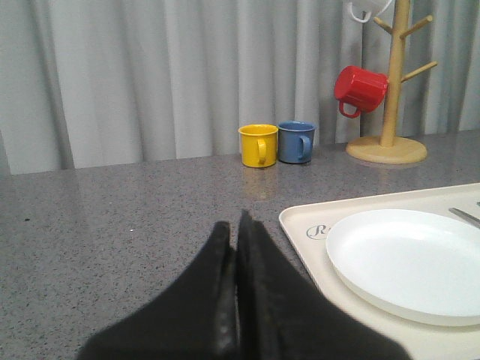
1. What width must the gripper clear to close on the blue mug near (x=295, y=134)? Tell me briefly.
About 0.066m.
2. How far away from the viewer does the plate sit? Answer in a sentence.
The depth is 0.394m.
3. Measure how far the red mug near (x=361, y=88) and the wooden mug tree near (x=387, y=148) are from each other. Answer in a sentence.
I get 0.150m.
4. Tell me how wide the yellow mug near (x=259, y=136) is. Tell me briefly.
Roughly 0.065m.
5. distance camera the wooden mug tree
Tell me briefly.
Roughly 0.735m from the viewpoint.
